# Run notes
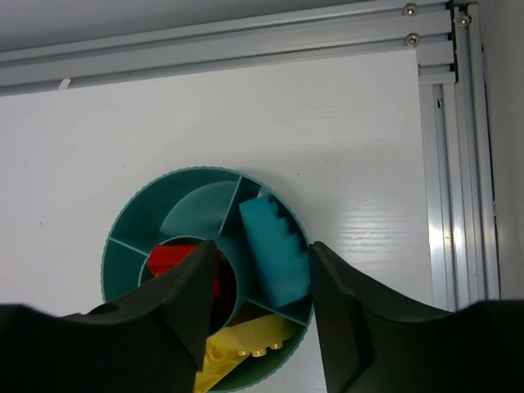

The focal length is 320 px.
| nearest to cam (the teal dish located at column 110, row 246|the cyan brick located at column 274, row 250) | The cyan brick. |
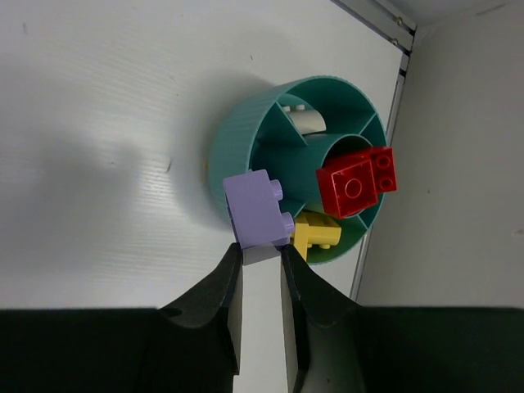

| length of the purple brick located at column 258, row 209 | 34 millimetres. |
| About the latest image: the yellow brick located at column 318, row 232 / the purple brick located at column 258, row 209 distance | 130 millimetres. |
